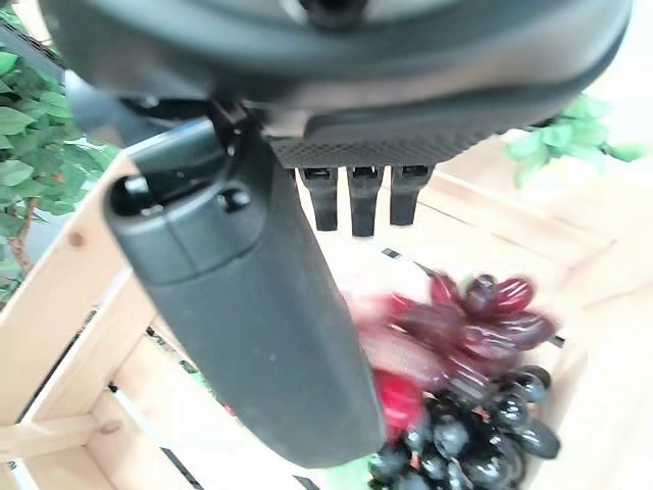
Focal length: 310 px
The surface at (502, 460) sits 14.0 centimetres from the camera.
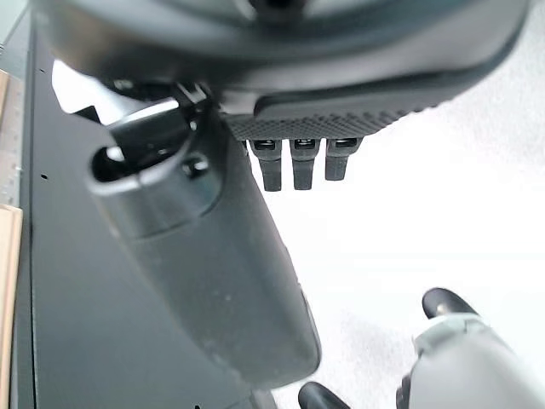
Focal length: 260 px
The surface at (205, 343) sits 6.9 centimetres from the camera.
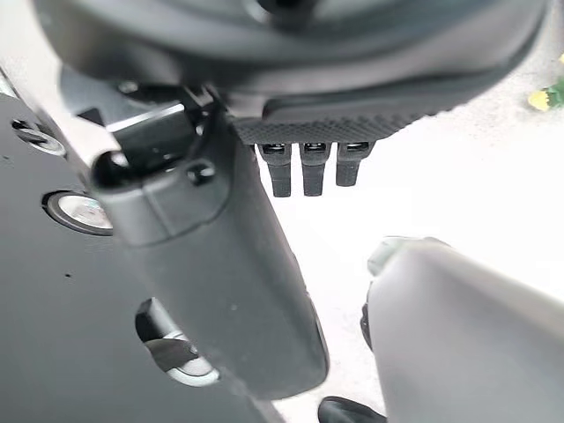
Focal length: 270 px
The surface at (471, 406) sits 12.6 centimetres from the camera.
